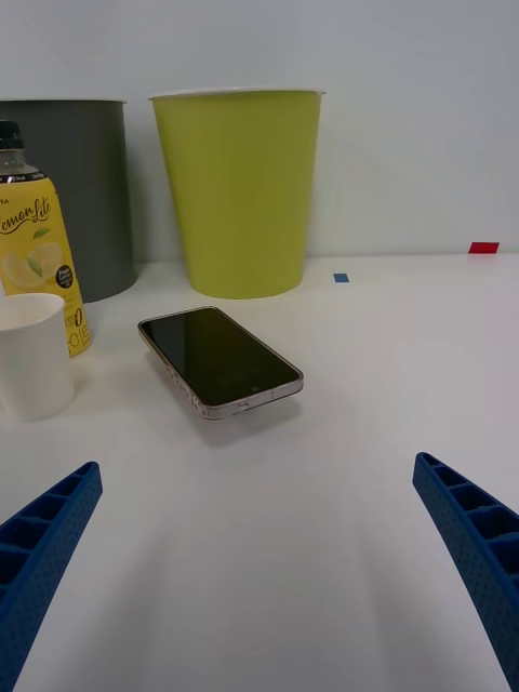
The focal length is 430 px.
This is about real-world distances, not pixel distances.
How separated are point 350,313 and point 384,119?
11.93 inches

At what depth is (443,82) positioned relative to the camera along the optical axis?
0.565 meters

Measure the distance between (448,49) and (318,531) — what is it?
61.9 cm

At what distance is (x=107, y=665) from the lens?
177 millimetres

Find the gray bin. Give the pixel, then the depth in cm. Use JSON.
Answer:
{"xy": [81, 194], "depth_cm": 48.5}

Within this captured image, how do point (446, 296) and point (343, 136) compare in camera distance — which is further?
point (343, 136)

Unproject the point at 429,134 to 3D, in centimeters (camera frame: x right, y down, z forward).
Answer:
(24.4, -30.2, 59.8)

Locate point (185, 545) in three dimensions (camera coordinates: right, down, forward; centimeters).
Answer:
(-3.9, 10.7, 22.7)

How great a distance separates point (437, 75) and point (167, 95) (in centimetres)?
37.2

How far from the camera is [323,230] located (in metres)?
0.670

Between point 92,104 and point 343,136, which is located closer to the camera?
point 92,104

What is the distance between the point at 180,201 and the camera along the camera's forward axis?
50.7 centimetres

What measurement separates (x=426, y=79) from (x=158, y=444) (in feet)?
1.916

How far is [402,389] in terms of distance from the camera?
1.151ft

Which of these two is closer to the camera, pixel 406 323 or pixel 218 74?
pixel 406 323

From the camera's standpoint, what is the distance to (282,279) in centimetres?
54.6

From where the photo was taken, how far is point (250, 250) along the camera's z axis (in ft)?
1.661

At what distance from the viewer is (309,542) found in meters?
0.227
